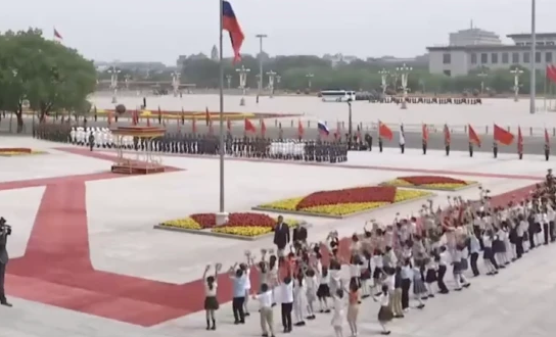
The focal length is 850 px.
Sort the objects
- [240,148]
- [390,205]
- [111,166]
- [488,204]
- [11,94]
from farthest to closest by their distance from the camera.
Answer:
1. [11,94]
2. [240,148]
3. [111,166]
4. [390,205]
5. [488,204]

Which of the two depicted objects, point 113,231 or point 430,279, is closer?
point 430,279

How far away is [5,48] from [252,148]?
25.7 metres

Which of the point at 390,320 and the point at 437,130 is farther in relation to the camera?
the point at 437,130

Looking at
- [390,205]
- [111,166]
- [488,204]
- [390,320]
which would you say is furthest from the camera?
[111,166]

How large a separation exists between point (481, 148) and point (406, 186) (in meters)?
19.1

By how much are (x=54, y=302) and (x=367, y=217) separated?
11.5m

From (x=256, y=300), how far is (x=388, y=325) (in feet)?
8.72

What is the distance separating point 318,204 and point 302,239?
23.4ft

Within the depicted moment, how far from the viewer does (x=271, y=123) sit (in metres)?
74.4

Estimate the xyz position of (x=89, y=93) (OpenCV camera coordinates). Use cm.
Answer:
(-1362, -543, 6161)

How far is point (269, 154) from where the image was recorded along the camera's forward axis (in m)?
42.6

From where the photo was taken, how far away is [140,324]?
13.8 meters

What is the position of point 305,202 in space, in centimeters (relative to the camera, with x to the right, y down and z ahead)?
(81, 102, 2538)

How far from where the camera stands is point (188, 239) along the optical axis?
2119 centimetres

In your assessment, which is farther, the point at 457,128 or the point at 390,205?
the point at 457,128

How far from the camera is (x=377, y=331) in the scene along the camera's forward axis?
13.4 meters

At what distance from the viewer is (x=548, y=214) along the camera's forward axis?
20.5 metres

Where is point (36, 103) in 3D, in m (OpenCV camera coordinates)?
(-16.85, -4.52, 59.43)

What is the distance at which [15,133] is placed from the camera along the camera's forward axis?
63.4 m

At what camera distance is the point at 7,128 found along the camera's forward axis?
233ft

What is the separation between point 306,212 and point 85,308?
10860mm

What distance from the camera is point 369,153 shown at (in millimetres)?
44997
